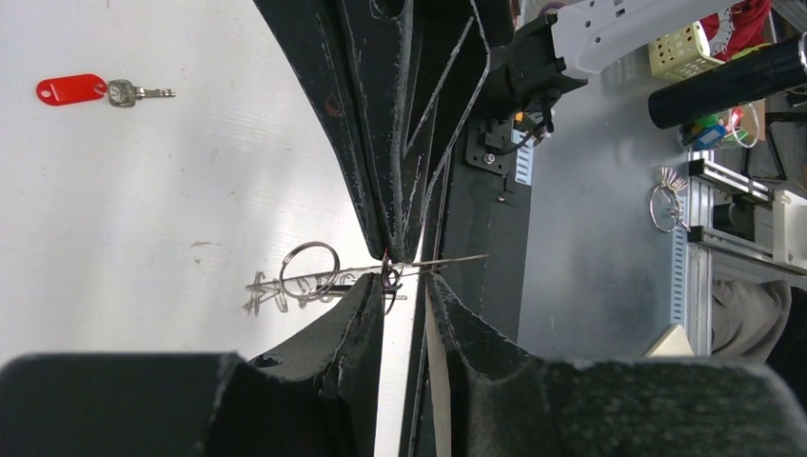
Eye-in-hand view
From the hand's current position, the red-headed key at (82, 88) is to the left.
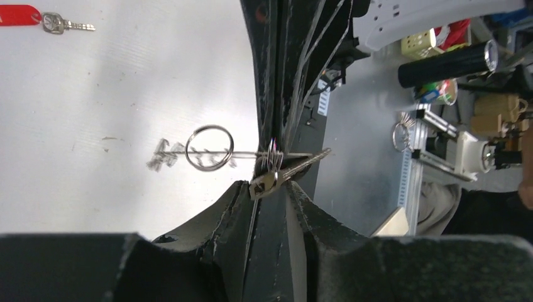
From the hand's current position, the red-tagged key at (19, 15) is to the left.
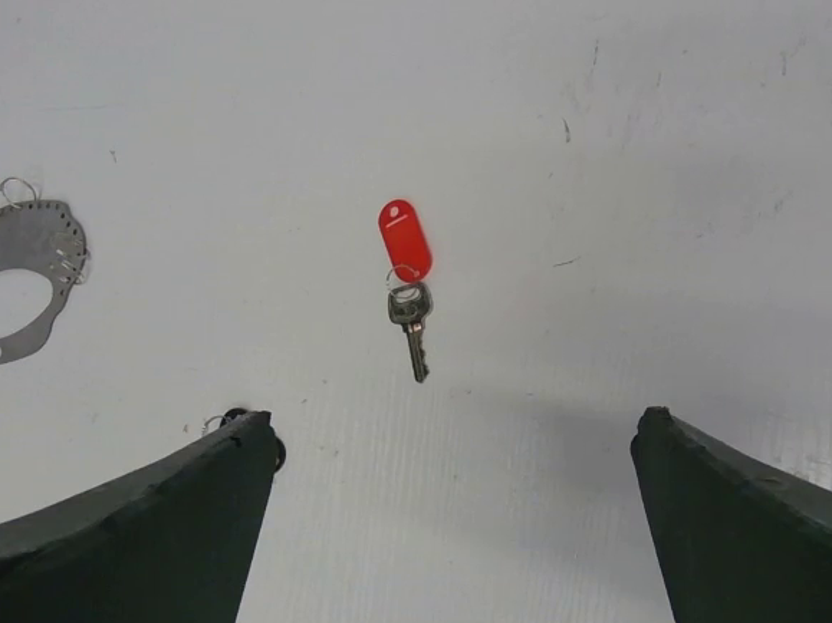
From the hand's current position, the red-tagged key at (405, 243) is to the left.
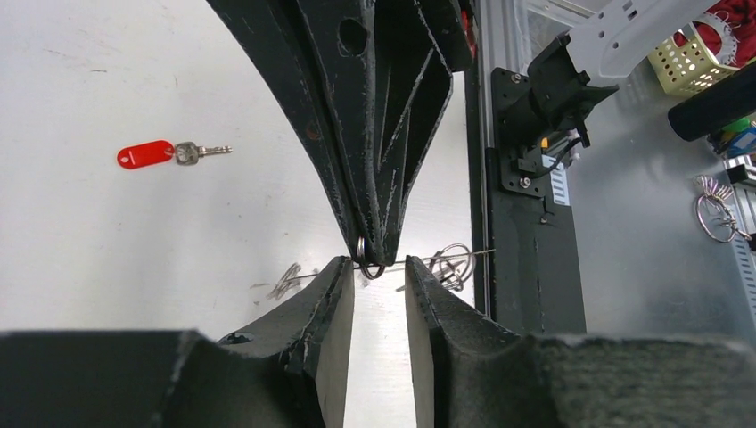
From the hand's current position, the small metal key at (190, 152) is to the left.
